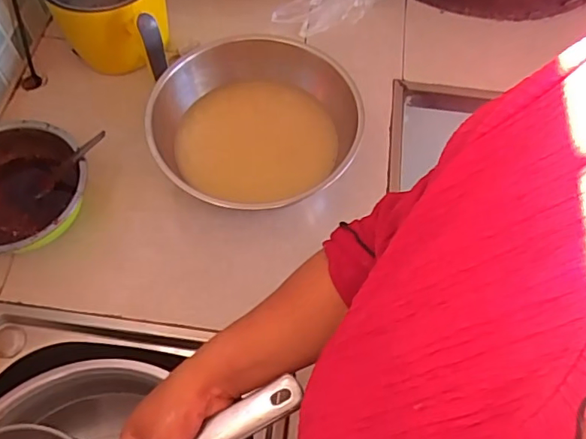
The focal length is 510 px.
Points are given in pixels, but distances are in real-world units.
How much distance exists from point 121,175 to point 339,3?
1.358ft

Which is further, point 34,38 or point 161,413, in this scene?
point 34,38

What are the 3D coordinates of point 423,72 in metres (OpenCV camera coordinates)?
(0.198, -0.224, 0.783)

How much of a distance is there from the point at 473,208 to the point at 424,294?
0.05 meters

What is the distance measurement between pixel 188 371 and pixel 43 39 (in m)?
0.64

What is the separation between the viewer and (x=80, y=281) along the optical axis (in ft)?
2.06

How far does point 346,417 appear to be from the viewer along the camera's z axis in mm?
282

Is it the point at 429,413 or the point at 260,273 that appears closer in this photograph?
the point at 429,413

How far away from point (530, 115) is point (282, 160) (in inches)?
16.62

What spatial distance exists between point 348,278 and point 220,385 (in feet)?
0.43

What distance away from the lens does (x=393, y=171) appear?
2.271ft

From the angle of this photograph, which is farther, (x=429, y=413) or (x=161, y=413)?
(x=161, y=413)

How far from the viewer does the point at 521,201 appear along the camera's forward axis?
23.9cm

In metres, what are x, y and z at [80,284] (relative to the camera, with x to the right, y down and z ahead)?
(-0.260, 0.080, 0.624)

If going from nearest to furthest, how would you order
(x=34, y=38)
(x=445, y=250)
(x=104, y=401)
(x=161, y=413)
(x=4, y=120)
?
(x=445, y=250)
(x=161, y=413)
(x=104, y=401)
(x=4, y=120)
(x=34, y=38)

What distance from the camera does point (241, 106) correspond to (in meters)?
0.68

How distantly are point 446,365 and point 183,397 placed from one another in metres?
0.23

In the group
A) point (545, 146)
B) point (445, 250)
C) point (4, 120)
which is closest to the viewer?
point (545, 146)

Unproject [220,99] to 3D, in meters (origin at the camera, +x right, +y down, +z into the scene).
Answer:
(-0.097, -0.161, 0.687)

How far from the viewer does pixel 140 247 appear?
645 mm

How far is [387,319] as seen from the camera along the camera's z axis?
0.941 ft

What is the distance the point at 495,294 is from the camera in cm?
23.4

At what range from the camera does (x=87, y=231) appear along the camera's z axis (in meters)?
0.67
